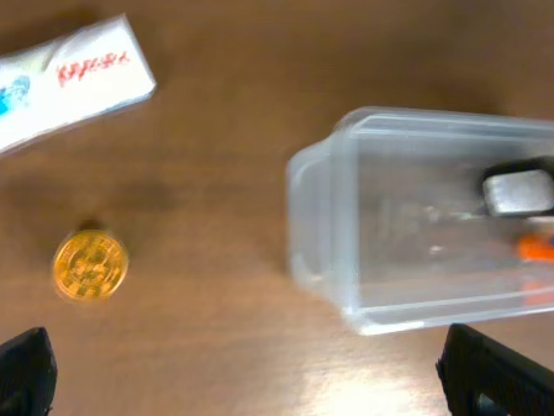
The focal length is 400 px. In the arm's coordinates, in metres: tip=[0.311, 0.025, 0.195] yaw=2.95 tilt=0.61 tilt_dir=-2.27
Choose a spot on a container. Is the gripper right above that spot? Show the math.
Container: at (402, 252)
Where the gripper would land: (158, 270)
Offset right in the picture ≈ 0.216 m
Offset up in the picture ≈ 0.011 m
Picture right, in the arm's axes = (cos(yaw), sin(yaw)) = (cos(2.95), sin(2.95)) = (-0.982, 0.190)
Picture up, in the arm's axes = (-sin(yaw), cos(yaw)) = (-0.190, -0.982)
Move = offset right * picture right + offset up * picture up = 0.216 * (-0.982, 0.190) + 0.011 * (-0.190, -0.982) = (-0.214, 0.030) m
Goal = tip + move = (0.311, 0.025) + (-0.214, 0.030) = (0.097, 0.055) m
Length of the move = sqrt((-0.214)^2 + 0.030^2) = 0.216 m
Lined up (within 0.02 m)? 0.216 >= 0.02, so no
